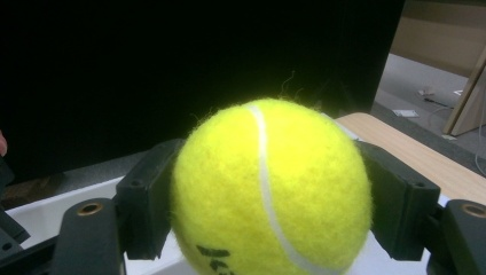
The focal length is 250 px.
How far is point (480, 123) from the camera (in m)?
1.419
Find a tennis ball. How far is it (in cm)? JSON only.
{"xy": [271, 188], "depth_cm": 6.4}
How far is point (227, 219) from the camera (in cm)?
6.7
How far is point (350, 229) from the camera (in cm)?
7.1
